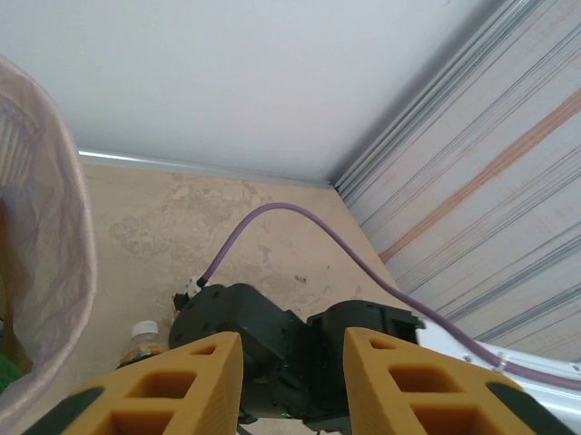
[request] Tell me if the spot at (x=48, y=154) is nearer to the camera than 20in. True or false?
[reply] true
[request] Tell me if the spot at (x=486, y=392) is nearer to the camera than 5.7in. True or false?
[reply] true
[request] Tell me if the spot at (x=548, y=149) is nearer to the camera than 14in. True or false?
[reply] false
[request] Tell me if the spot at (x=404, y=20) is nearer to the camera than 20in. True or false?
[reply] false
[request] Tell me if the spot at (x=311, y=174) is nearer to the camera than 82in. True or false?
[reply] true
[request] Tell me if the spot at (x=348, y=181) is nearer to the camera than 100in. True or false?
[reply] true
